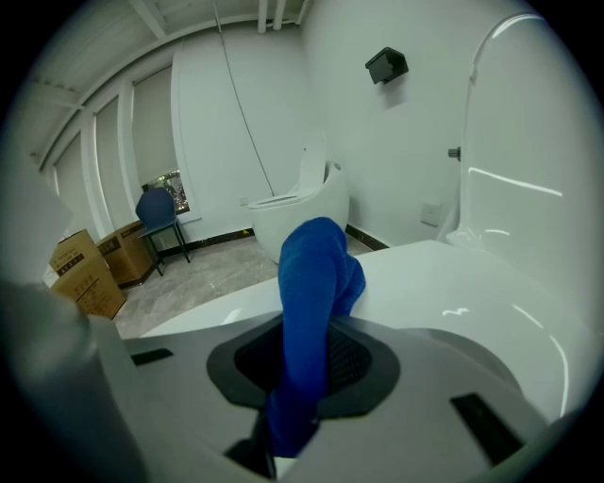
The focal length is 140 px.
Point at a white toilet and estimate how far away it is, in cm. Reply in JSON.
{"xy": [319, 193], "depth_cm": 75.5}
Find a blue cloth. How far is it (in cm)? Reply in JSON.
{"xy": [322, 280], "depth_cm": 9.5}
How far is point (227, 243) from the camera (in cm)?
147.2
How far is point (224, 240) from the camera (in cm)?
151.9
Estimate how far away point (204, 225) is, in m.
1.434
